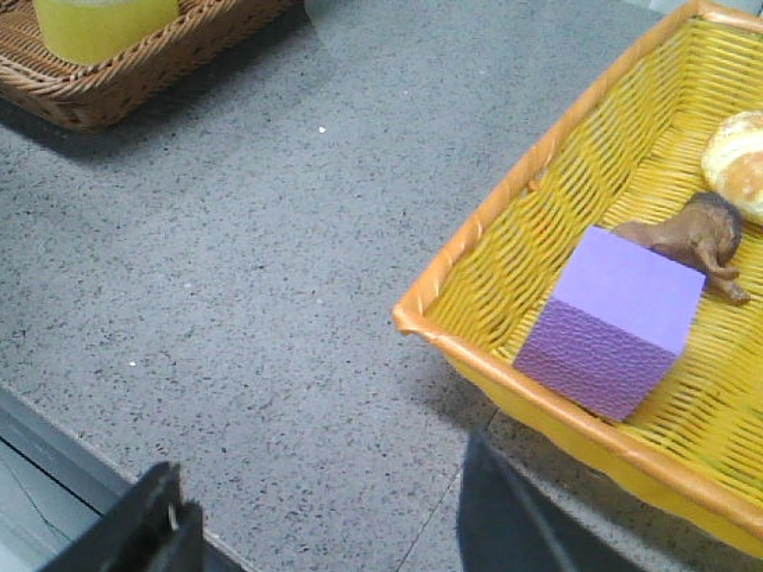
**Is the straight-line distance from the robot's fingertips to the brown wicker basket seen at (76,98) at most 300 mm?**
No

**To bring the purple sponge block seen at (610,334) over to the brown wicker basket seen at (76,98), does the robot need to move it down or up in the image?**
Up

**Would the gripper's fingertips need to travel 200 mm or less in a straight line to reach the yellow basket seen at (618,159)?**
No

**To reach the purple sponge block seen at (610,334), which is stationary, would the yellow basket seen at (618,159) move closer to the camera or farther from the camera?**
Closer

